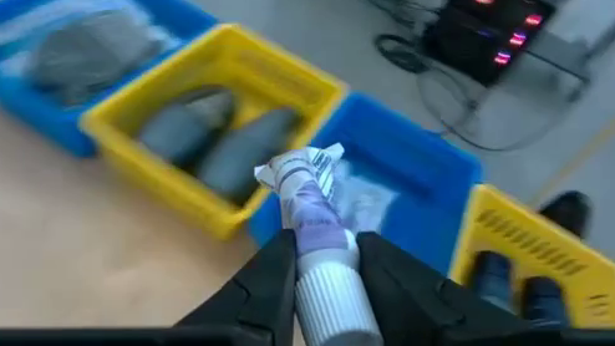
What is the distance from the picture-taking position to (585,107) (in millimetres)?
2222

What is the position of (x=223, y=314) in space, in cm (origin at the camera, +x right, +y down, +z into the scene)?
(-1.3, 2.2, 6.2)

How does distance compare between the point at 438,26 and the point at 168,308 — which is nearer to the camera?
the point at 168,308

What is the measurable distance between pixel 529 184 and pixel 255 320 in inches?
71.71

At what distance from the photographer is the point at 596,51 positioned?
8.338 ft

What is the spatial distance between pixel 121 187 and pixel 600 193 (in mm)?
2050

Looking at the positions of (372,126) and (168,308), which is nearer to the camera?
(168,308)

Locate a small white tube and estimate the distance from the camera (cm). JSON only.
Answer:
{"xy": [314, 218], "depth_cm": 10.4}

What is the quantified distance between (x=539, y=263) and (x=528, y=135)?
1.80m

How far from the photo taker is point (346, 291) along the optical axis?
0.08 metres

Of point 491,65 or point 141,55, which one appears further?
point 491,65

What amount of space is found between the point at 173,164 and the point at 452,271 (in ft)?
0.58

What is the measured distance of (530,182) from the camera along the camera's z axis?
1666mm

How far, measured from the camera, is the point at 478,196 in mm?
285

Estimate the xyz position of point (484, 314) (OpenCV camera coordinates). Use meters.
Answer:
(0.028, 0.022, 0.065)

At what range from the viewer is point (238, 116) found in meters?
0.33

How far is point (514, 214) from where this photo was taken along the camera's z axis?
0.945ft

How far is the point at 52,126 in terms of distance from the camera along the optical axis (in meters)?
0.24
